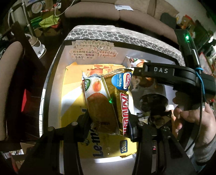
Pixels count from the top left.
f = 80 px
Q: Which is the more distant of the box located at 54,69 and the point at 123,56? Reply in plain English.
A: Between the point at 123,56 and the box located at 54,69, the one that lies farther from the camera is the point at 123,56.
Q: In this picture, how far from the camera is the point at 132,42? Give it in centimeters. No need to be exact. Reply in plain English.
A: The point at 132,42 has a depth from the camera of 36 cm.
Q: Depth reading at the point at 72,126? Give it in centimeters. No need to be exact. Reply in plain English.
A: The range from the camera to the point at 72,126 is 7 cm.
